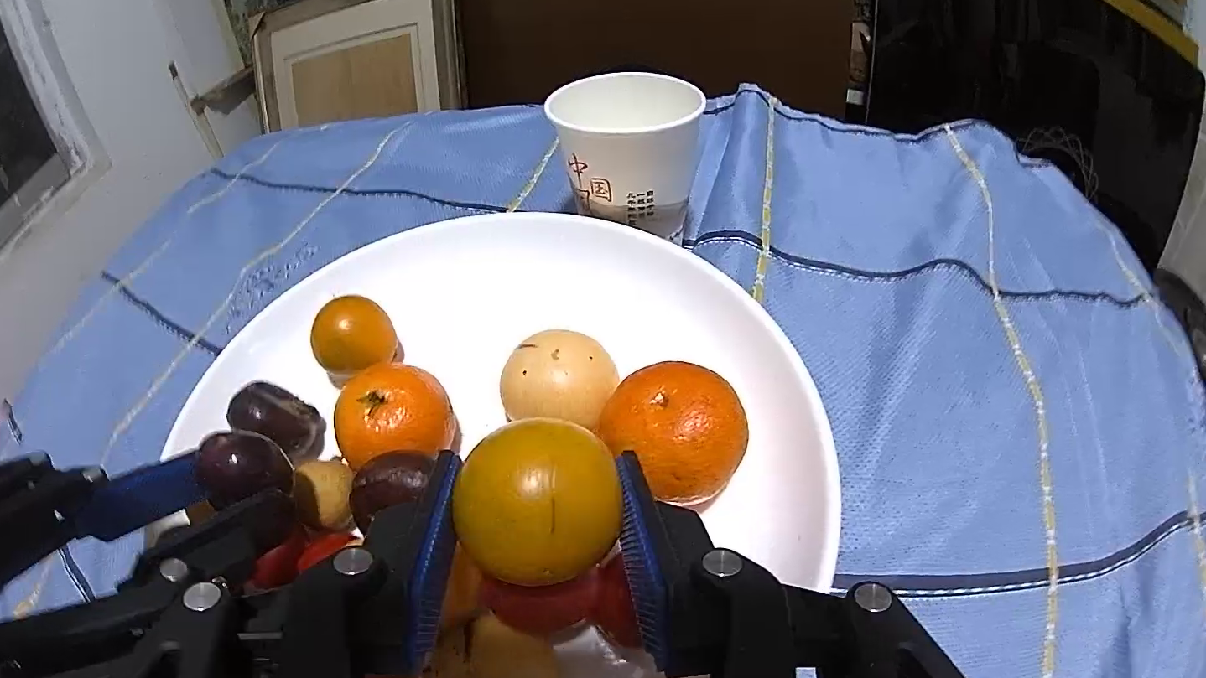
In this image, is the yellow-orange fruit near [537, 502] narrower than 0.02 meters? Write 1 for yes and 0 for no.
0
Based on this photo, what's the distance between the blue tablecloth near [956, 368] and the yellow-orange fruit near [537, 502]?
0.211 meters
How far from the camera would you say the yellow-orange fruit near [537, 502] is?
0.096 meters
